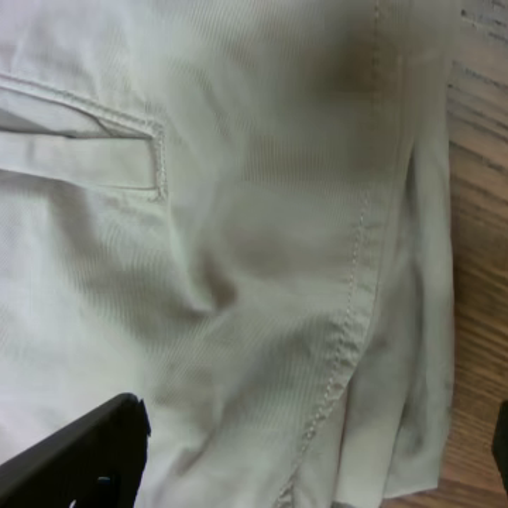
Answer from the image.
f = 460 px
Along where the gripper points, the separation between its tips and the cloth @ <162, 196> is 8.6cm.
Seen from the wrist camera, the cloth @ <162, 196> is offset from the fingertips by 5.7cm left.
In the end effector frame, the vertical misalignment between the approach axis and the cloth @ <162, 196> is 2.1cm up.
